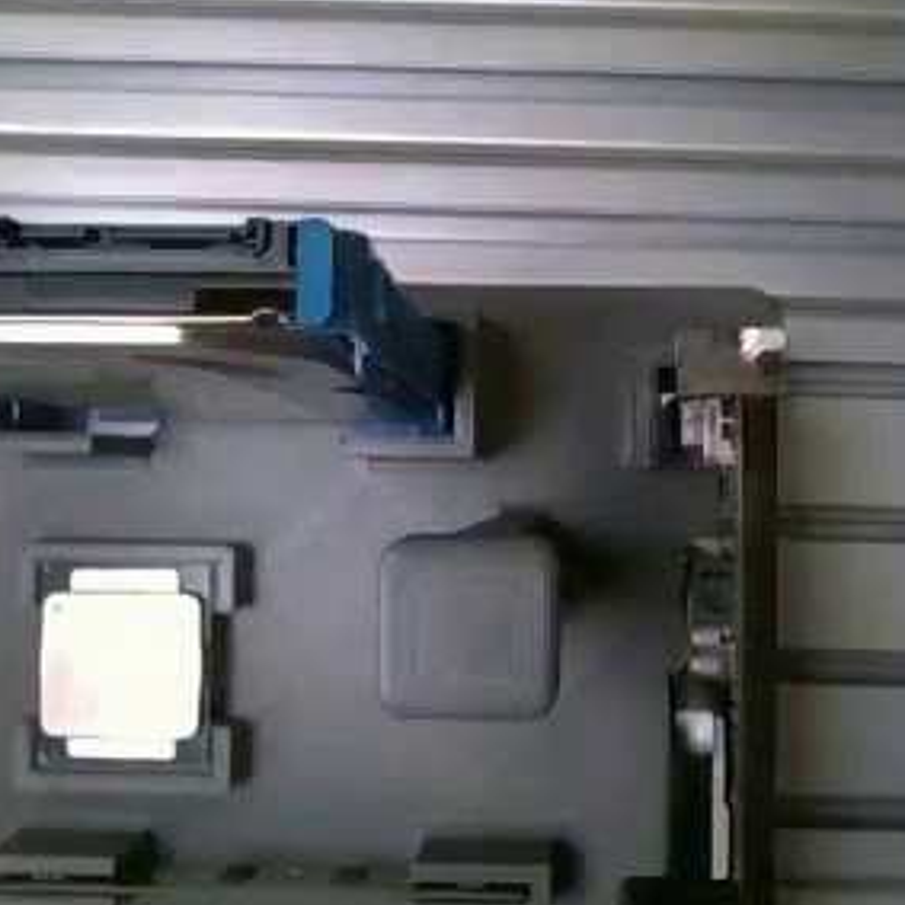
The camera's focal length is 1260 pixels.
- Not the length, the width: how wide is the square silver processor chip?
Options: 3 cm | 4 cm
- 4 cm
